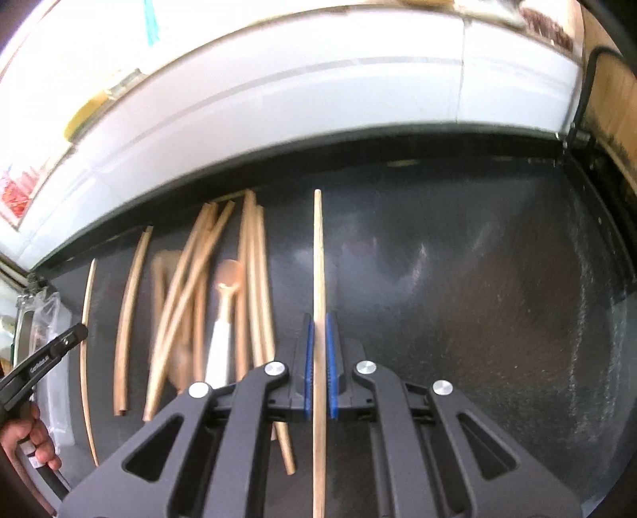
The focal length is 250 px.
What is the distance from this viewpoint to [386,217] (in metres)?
0.21

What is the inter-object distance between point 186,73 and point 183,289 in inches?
8.11

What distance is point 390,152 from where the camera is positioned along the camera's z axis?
0.742 feet

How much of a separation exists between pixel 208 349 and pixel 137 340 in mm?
105

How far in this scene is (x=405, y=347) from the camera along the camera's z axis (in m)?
0.16

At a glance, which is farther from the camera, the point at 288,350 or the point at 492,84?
the point at 492,84

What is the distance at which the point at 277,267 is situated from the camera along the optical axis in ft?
0.69

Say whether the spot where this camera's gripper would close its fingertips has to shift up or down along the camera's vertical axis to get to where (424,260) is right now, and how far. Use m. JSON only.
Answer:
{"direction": "up", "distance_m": 0.037}

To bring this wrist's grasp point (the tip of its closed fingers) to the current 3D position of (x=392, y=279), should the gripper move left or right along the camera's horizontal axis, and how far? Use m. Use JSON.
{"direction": "right", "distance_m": 0.057}

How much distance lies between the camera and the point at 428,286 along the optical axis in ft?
0.57

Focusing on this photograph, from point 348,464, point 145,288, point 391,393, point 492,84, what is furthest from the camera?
point 145,288

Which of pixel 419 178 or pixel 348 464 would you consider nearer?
pixel 348 464

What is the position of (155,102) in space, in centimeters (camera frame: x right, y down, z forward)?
(-15.9, -15.6, 16.4)

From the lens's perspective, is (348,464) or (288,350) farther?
(348,464)

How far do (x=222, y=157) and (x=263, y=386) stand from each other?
24.5cm

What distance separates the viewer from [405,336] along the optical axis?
0.16 metres

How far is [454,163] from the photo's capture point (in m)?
0.23

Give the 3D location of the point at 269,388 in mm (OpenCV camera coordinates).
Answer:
(-16, 42, 72)

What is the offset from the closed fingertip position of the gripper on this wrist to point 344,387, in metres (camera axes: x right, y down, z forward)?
(0.008, 0.006, -0.055)

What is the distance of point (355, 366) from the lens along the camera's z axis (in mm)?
80

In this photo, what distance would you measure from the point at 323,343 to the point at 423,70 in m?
0.24

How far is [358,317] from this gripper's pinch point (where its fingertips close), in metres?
0.05

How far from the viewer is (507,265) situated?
164 mm

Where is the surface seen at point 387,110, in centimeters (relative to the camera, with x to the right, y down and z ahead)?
(6.8, -14.7, 20.2)

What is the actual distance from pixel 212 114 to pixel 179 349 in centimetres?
22.0

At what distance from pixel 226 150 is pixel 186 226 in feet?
0.34

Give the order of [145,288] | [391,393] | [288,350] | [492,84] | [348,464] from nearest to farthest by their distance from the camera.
[391,393] → [288,350] → [348,464] → [492,84] → [145,288]
